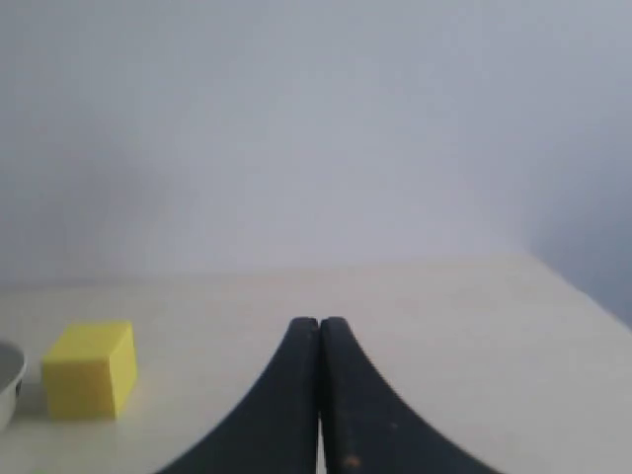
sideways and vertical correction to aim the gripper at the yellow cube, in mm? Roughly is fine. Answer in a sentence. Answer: Move 187 millimetres to the left and 187 millimetres down to align with the yellow cube.
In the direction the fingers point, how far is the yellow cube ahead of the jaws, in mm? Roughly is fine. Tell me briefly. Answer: Something like 242 millimetres.
